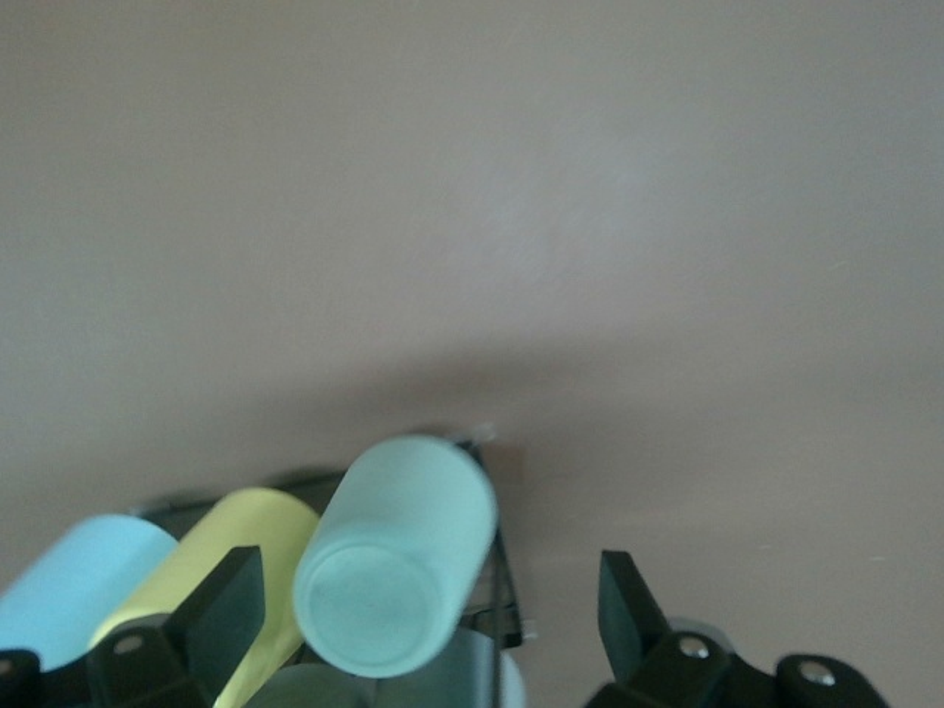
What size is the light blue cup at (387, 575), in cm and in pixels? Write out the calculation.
Actual span: about 10.6 cm
Endpoints: (341, 668), (452, 445)
Span in the image = sqrt((452 - 341)^2 + (668 - 445)^2) = 249 px
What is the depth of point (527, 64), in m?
0.328
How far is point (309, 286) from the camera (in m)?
0.349
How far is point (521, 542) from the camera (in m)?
0.361
